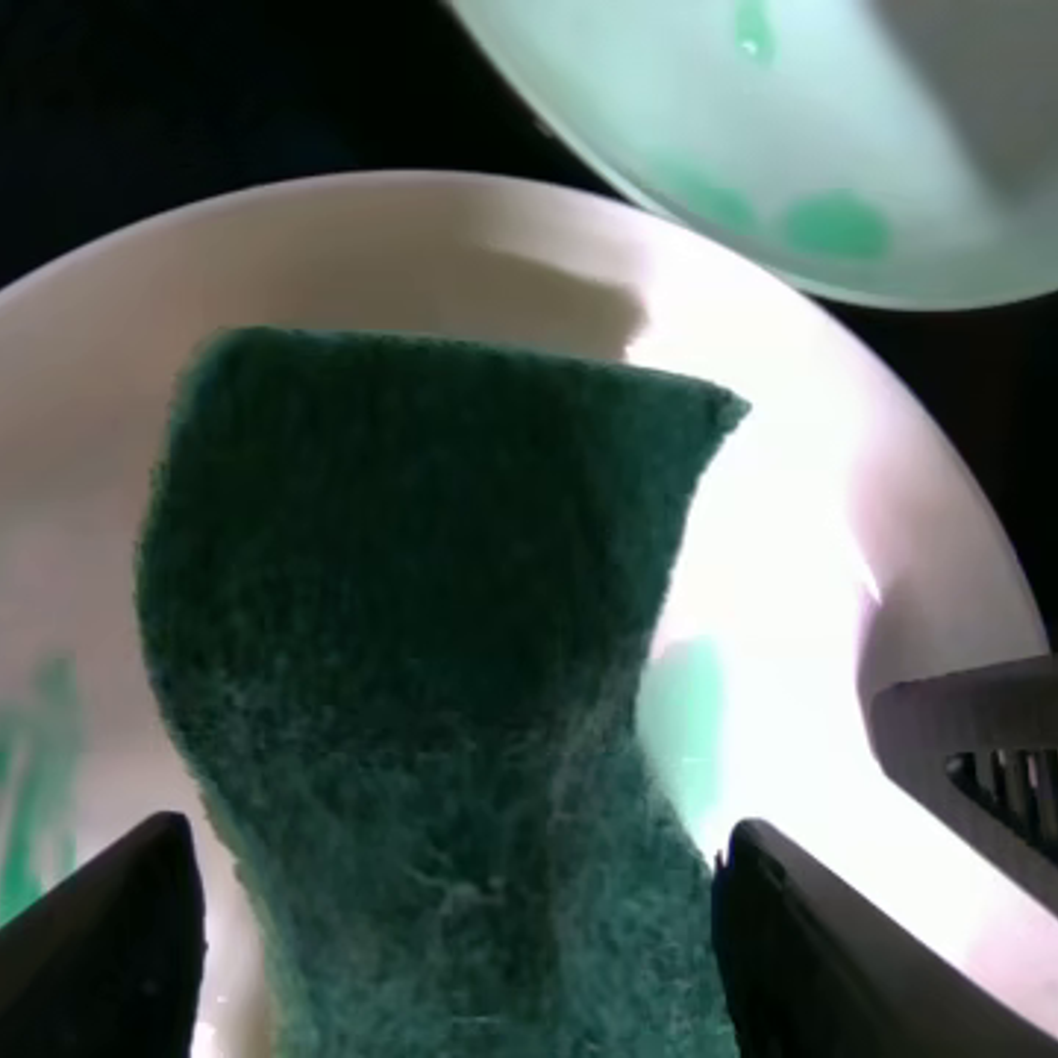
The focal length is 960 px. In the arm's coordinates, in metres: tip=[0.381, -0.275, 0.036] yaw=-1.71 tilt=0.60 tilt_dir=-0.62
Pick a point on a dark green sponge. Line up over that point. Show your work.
Dark green sponge: pixel (424, 677)
Spot straight below the gripper: (444, 862)
Offset right in the picture ≈ -0.003 m
Offset up in the picture ≈ 0.019 m
Picture right, in the arm's axes = (cos(yaw), sin(yaw)) = (cos(-1.71), sin(-1.71)) = (-0.139, -0.990)
Picture up, in the arm's axes = (-sin(yaw), cos(yaw)) = (0.990, -0.139)
Move = offset right × picture right + offset up × picture up = -0.003 × (-0.139, -0.990) + 0.019 × (0.990, -0.139) = (0.019, 0.000) m
Target = tip + move = (0.381, -0.275) + (0.019, 0.000) = (0.400, -0.275) m
Length of the move = √(0.019² + 0.000²) = 0.019 m
Already lined up (within 0.02 m)? 0.019 < 0.02, so yes
